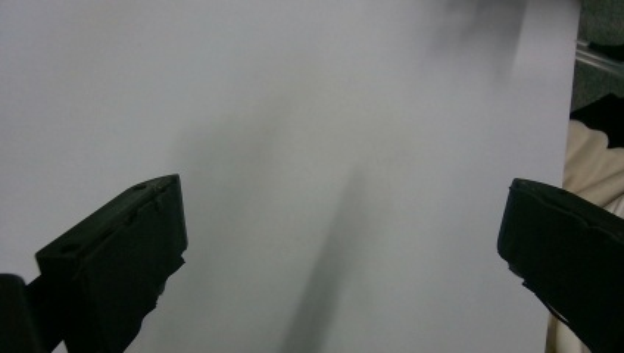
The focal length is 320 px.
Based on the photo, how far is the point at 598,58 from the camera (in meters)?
1.138

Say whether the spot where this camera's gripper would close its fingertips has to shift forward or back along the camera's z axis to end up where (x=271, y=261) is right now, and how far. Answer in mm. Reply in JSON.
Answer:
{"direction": "forward", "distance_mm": 74}

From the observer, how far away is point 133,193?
7.9 centimetres

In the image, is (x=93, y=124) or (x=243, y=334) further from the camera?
(x=93, y=124)

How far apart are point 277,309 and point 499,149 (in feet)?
0.607

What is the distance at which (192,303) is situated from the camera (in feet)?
0.579

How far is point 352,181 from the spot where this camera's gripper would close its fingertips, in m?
0.097

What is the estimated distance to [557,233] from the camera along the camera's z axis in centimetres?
7.1

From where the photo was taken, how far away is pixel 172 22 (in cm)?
24.8

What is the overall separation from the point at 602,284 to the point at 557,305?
0.013 metres

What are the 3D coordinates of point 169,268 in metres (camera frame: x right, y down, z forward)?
(-0.037, 0.024, 0.083)

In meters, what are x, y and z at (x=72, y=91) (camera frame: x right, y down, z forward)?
(-0.166, -0.059, 0.220)

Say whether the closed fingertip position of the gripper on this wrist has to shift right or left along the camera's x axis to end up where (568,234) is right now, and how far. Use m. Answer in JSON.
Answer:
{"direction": "right", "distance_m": 0.046}

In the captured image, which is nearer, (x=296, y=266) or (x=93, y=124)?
(x=296, y=266)

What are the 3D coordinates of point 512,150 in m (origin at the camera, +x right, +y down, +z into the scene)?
(0.143, -0.019, 0.226)

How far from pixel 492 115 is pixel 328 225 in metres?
0.150

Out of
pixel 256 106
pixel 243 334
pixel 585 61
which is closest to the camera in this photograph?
pixel 243 334

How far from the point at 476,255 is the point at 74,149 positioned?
264 millimetres

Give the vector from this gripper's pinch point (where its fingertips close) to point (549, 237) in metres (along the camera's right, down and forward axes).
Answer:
(0.045, 0.007, -0.040)

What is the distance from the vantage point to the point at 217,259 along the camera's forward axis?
7.32 inches

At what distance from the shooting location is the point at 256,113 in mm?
223

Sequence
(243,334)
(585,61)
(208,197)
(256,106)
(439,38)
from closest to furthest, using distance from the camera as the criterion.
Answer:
(243,334), (208,197), (256,106), (439,38), (585,61)

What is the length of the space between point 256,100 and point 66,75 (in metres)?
0.135

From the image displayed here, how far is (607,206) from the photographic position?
0.260 meters

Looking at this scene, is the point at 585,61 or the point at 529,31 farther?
the point at 585,61

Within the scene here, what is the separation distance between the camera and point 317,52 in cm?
24.7

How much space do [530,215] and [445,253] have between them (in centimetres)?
12.7
